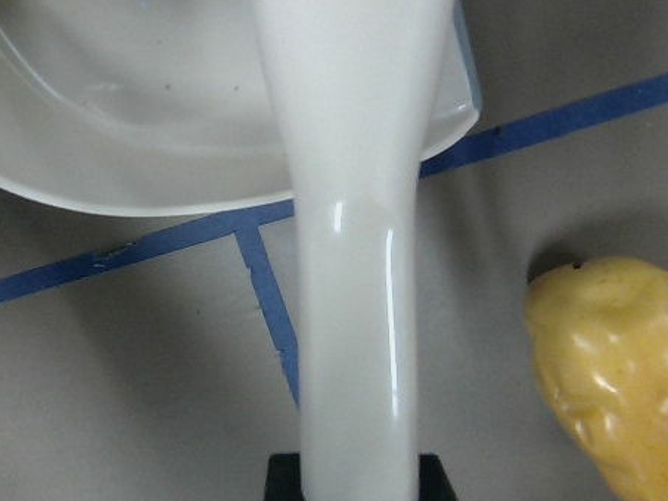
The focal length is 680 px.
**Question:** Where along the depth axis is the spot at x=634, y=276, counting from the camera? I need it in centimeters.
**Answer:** Roughly 22.1 centimeters from the viewpoint.

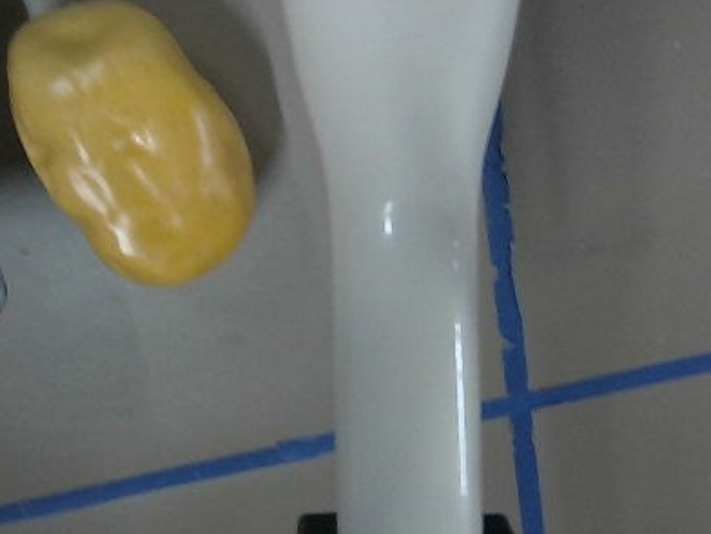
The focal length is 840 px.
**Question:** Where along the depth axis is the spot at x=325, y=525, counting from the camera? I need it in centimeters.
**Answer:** Roughly 15.5 centimeters from the viewpoint.

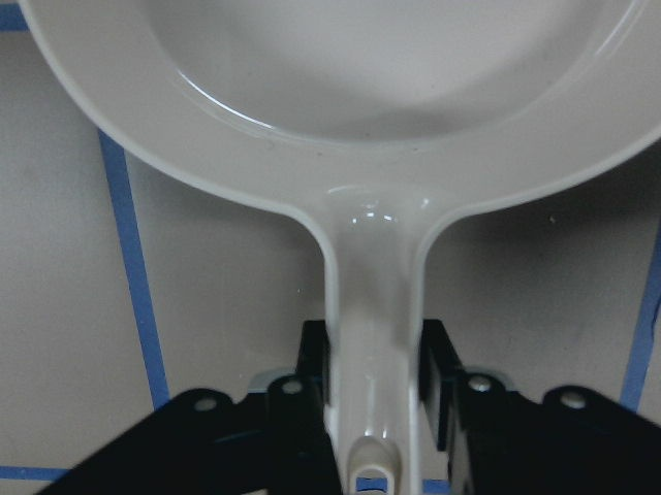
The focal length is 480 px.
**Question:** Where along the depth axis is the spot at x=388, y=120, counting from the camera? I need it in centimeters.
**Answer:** Roughly 18.2 centimeters from the viewpoint.

